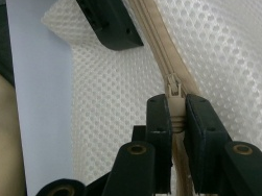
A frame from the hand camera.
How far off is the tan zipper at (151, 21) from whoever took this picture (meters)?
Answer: The distance from the camera to the tan zipper at (151, 21) is 0.097 meters.
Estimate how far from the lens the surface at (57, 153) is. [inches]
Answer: In this image, the depth of the surface at (57, 153) is roughly 5.8 inches.
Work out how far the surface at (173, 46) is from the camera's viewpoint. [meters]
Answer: The surface at (173, 46) lies at roughly 0.100 meters from the camera.
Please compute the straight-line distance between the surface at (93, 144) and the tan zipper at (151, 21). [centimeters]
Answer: The estimated distance from the tan zipper at (151, 21) to the surface at (93, 144) is 8.2 centimeters.
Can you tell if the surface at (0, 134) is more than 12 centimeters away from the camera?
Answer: Yes
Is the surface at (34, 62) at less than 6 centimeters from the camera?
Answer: No
